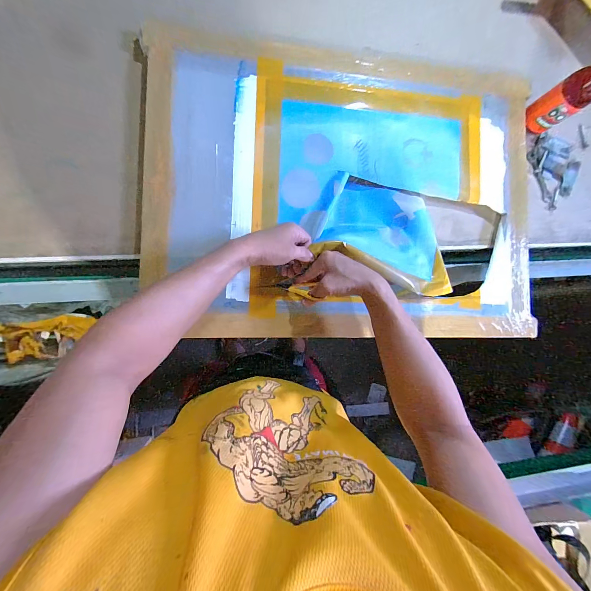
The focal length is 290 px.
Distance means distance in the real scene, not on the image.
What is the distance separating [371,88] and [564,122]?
17.38 inches

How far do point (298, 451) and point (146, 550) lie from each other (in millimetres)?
203

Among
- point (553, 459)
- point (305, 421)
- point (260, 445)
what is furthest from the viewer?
point (553, 459)

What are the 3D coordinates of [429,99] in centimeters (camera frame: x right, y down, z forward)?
(26.3, -38.6, 55.6)

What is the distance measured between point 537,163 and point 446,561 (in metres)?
0.738

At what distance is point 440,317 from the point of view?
550 millimetres

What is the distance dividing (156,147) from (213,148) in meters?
0.095

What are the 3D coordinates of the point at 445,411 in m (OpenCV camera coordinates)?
(0.197, 0.152, 0.377)

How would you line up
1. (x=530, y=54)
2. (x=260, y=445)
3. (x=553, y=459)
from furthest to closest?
(x=553, y=459), (x=530, y=54), (x=260, y=445)

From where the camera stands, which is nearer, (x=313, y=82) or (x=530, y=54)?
(x=313, y=82)

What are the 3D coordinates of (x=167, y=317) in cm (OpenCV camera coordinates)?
(-15.5, 2.6, 34.7)

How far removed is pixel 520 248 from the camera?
574 mm

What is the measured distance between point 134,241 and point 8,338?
2.366 feet

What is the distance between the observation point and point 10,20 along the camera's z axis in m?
0.466

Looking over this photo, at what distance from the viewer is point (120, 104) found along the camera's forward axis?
49.5 cm

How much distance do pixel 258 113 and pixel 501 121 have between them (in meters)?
0.484

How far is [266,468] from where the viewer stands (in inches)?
11.21

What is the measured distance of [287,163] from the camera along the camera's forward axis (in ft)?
1.674

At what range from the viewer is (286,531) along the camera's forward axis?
0.213 metres

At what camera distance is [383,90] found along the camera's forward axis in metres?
0.546

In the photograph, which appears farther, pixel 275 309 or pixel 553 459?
pixel 553 459

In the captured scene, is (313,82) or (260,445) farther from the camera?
(313,82)

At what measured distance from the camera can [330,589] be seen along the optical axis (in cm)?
17.3
